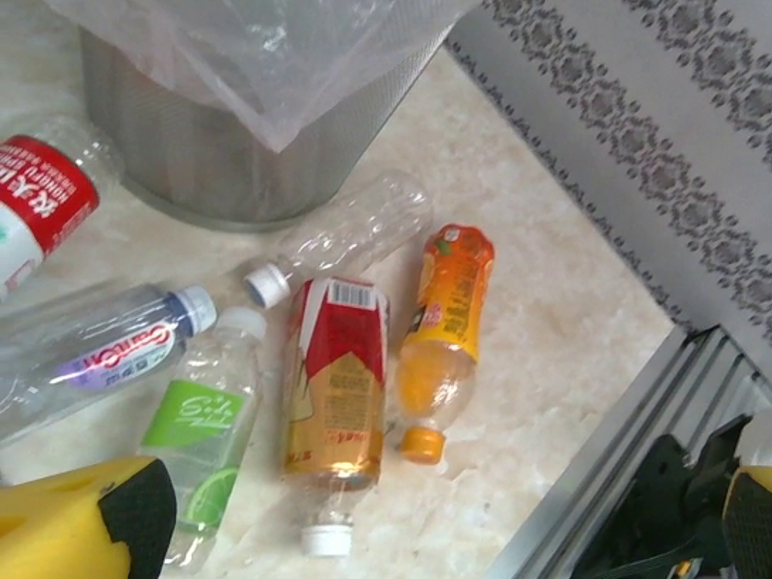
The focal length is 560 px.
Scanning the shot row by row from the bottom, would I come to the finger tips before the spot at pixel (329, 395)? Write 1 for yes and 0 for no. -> 1.
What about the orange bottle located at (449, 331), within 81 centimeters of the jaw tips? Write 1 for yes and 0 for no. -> 1
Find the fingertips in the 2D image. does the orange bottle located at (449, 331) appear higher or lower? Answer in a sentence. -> In the 2D image, the orange bottle located at (449, 331) appears higher than the fingertips.
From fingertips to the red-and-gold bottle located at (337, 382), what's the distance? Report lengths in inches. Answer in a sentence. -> Distance from the claw tips to the red-and-gold bottle located at (337, 382) is estimated at 10.9 inches.
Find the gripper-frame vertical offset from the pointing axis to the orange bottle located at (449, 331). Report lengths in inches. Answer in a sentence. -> The gripper's vertical error to the orange bottle located at (449, 331), expressed in its own frame, is 5.8 inches down.
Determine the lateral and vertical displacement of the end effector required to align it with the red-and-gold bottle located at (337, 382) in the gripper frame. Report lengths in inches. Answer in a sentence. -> The in-plane displacement from the gripper axis to the red-and-gold bottle located at (337, 382) amounts to 2.8 inches left and 5.6 inches down.
